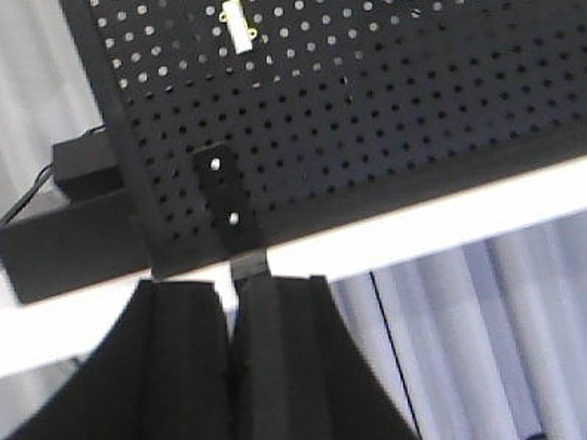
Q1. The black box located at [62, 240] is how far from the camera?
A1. About 60.8 centimetres

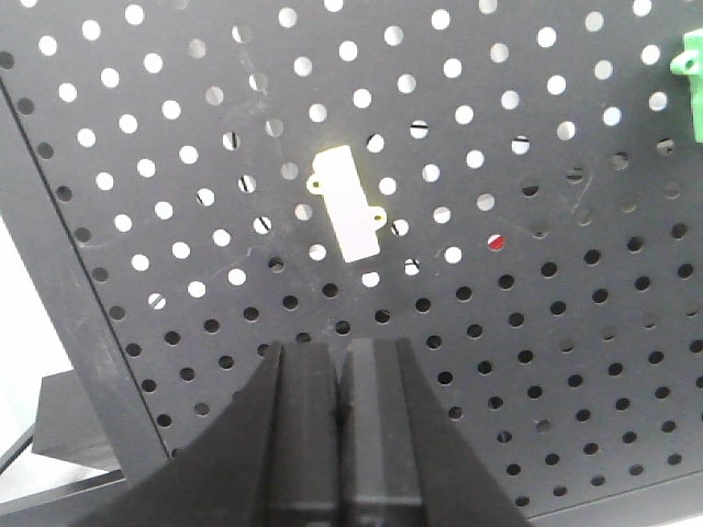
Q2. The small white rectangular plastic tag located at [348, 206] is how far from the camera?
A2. About 17.8 centimetres

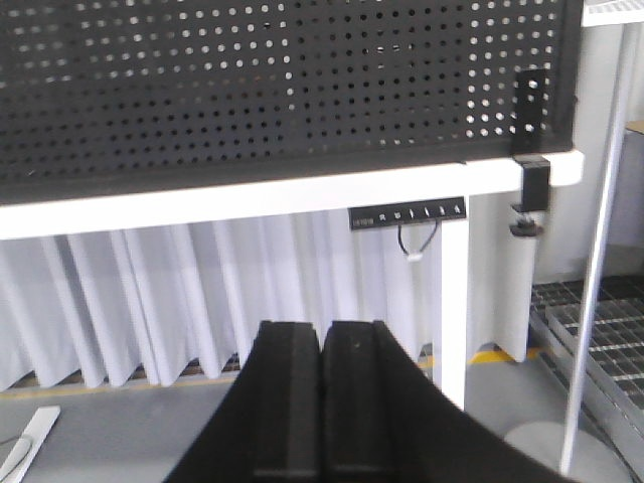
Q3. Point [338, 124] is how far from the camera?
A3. About 55.2 centimetres

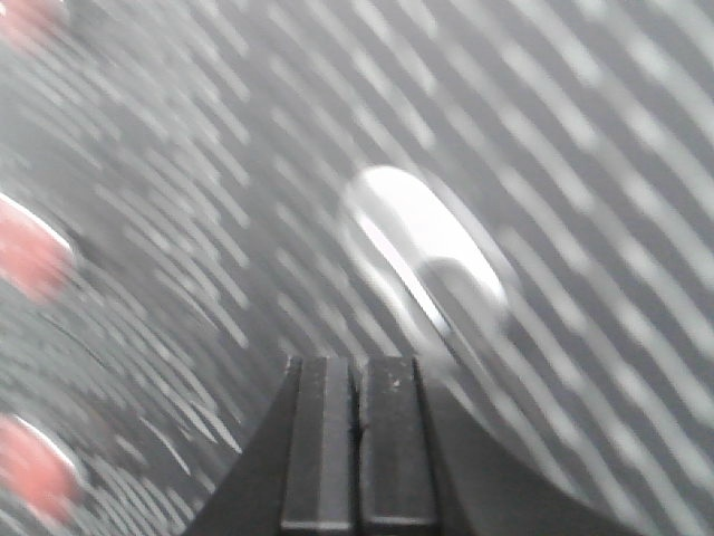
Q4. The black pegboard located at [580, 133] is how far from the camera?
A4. About 15.7 centimetres

